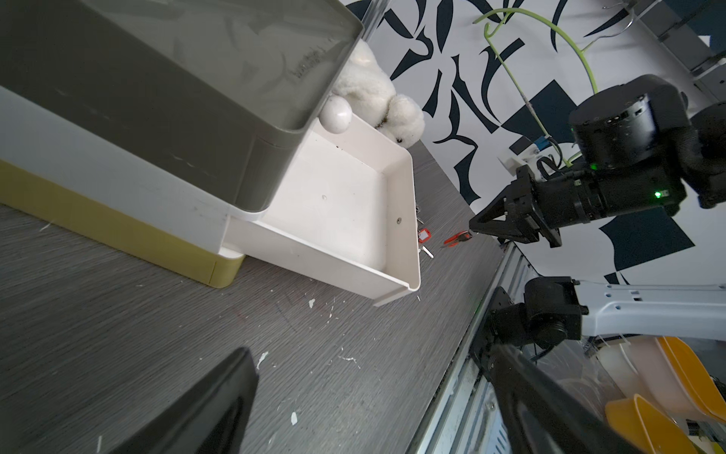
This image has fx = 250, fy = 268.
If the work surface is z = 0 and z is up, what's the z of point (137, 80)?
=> 19.6 centimetres.
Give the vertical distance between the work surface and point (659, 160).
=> 31.4 centimetres.
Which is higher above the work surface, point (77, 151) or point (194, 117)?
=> Point (194, 117).
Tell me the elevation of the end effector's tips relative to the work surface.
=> 20.8 centimetres.
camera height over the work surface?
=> 29.7 centimetres.
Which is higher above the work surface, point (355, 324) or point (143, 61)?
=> Point (143, 61).
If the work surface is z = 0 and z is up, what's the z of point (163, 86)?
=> 20.0 centimetres.
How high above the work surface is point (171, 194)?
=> 12.5 centimetres.
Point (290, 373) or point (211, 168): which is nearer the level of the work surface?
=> Point (290, 373).
